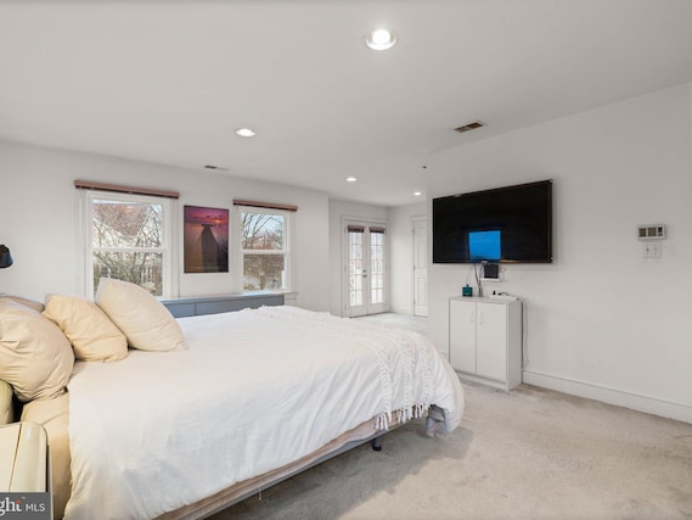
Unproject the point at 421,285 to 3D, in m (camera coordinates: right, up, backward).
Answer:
(1.59, -0.54, -7.49)

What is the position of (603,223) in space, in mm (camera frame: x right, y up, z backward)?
(2123, 300, -2898)

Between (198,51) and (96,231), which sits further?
(96,231)

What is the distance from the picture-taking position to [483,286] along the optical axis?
3.69 metres

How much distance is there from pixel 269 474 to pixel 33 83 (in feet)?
9.34

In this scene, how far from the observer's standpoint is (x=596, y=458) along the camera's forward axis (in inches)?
82.1

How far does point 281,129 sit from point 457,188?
1.95 meters

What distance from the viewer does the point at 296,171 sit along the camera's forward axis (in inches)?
190

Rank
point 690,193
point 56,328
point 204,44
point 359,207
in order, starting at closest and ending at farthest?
point 56,328 → point 204,44 → point 690,193 → point 359,207

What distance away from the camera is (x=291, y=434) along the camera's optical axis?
5.27ft

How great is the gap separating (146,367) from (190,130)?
2424 millimetres

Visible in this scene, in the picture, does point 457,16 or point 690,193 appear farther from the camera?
point 690,193

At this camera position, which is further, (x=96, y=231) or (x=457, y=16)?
(x=96, y=231)

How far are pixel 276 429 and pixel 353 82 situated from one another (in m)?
2.15

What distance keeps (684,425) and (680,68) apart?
2.41 meters

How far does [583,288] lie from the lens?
302cm

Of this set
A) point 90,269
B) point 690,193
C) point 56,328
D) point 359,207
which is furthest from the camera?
point 359,207

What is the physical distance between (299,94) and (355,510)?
2596mm

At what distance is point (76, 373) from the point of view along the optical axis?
5.21 ft

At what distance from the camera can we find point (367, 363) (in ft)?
6.38

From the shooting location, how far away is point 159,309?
208cm

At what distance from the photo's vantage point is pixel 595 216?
295cm

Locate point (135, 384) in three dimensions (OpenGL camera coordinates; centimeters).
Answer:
(-83, -49, -145)
